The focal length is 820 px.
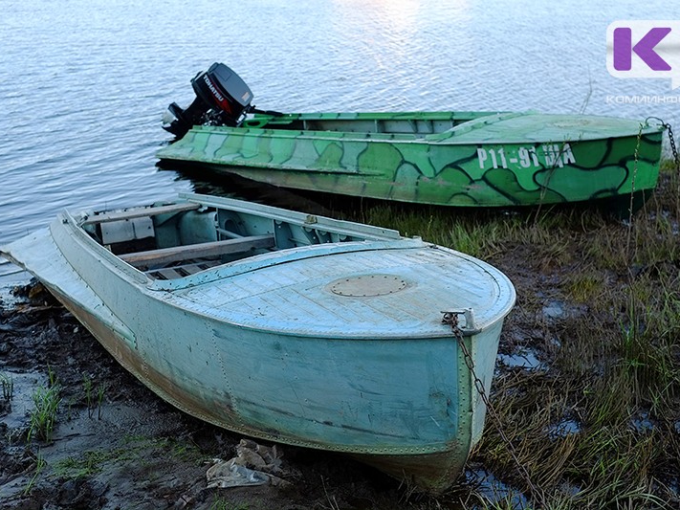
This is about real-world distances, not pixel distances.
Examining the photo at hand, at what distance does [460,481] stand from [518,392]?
0.98m

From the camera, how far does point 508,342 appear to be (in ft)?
20.1

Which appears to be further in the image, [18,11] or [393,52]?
[18,11]

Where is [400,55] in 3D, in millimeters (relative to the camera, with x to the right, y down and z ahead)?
(1655, -5490, 22540)

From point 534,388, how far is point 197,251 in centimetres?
281

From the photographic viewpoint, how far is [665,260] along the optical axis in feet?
23.9

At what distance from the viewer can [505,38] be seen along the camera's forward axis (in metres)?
23.8

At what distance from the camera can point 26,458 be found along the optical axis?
5.00m

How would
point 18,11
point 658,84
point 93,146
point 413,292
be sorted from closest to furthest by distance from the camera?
point 413,292, point 93,146, point 658,84, point 18,11

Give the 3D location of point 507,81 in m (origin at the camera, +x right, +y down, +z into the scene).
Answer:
(3.70, -3.83, 18.14)

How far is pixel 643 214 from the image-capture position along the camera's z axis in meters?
8.57

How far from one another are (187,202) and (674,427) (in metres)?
4.60

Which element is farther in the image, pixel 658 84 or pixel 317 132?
pixel 658 84

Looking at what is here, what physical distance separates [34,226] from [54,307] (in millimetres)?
3652

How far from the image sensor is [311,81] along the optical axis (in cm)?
1885

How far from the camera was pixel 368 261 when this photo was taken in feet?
17.1

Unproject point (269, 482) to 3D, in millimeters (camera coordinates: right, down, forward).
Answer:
(-392, 1262, 4552)

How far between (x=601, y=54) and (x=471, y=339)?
61.3 ft

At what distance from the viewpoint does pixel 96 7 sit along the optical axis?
1253 inches

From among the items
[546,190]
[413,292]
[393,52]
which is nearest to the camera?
[413,292]

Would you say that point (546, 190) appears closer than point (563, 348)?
No

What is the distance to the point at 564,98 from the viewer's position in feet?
53.8

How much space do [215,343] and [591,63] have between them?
56.5 feet
